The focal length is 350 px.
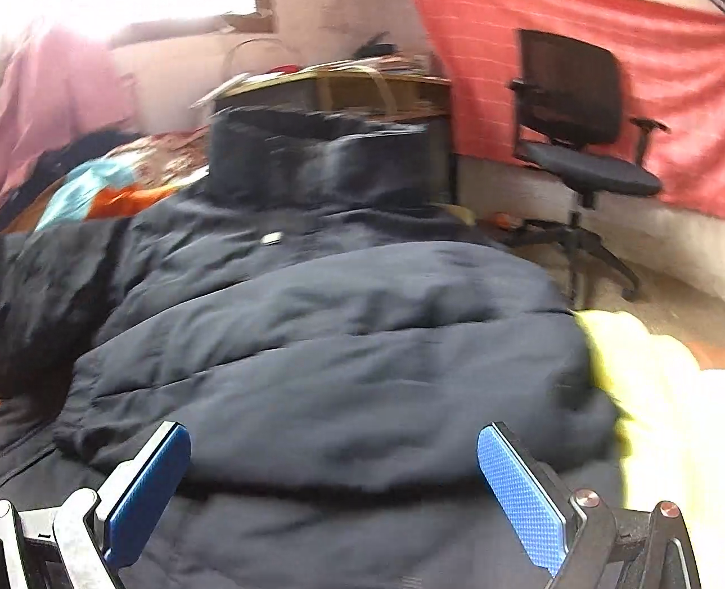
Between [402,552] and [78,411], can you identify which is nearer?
[402,552]

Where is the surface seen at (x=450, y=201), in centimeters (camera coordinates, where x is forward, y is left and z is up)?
(169.6, -45.4, 48.3)

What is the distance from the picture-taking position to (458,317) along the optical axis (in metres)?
0.221

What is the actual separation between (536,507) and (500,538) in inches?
3.35

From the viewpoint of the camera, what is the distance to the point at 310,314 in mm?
223

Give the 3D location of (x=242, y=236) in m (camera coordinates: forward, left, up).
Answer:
(0.326, 0.118, 0.059)

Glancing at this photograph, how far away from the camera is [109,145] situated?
54.2cm

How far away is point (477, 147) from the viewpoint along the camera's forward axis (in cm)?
142.7

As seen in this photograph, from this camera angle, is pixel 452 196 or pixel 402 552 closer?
pixel 402 552

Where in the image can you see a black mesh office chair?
(581,120)

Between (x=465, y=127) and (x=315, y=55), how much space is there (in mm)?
738

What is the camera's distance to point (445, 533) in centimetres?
12.7

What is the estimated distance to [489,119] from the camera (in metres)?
1.335

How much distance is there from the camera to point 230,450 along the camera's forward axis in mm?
147

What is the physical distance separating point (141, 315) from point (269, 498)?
0.230 meters

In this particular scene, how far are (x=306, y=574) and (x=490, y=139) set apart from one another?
1633mm

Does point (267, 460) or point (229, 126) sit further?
point (229, 126)

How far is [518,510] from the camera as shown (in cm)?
7.1
